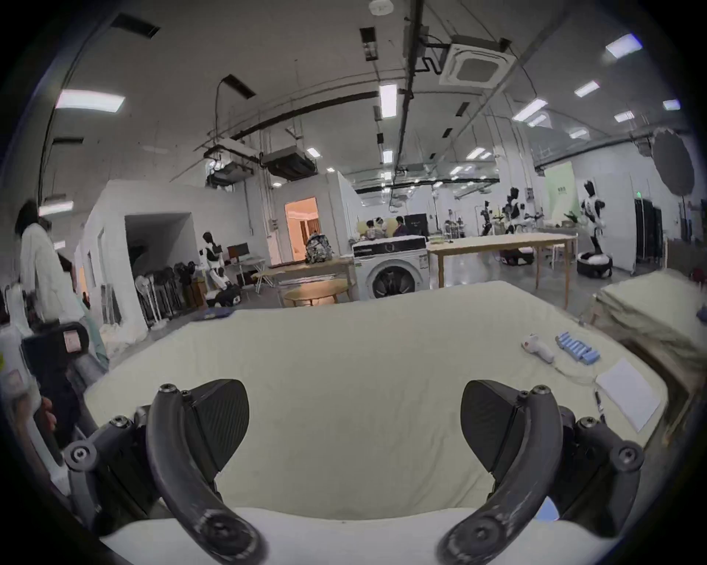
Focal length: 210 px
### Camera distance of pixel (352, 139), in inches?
about 292.1 in

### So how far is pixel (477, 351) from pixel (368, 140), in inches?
about 368.8 in

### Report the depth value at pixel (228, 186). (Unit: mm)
about 5550 mm

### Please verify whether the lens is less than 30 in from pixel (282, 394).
yes

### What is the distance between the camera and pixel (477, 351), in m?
about 0.529 m

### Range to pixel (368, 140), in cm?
about 753.4 cm

